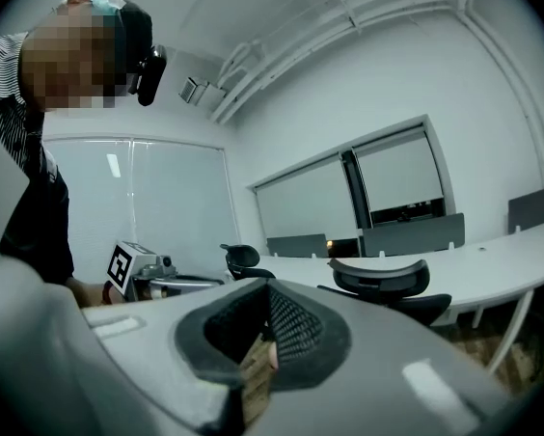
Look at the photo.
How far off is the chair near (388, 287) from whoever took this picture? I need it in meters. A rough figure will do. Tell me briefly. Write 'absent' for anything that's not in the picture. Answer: It's about 0.4 metres away.
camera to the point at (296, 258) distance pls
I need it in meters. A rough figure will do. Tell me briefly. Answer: The camera is 1.6 metres from the point at (296, 258).
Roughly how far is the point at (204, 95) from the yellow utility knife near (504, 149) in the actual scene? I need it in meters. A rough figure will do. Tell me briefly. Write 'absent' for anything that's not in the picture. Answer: absent
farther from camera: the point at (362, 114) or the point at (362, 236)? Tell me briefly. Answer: The point at (362, 236), I'd say.
